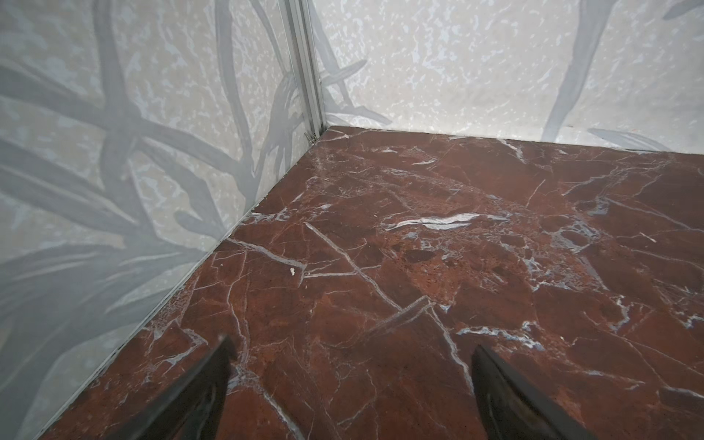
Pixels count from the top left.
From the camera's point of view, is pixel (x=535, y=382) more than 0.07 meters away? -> Yep
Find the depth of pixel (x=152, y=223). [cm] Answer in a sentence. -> The depth of pixel (x=152, y=223) is 26.7 centimeters.
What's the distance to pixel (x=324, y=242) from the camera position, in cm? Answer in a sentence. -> The range from the camera to pixel (x=324, y=242) is 26.0 centimeters.
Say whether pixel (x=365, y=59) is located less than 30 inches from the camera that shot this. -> Yep
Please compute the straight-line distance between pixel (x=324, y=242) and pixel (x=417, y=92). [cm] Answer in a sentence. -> Measured point to point, pixel (x=324, y=242) and pixel (x=417, y=92) are 29.5 centimeters apart.
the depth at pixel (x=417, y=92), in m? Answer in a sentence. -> From the lens, pixel (x=417, y=92) is about 0.406 meters away.
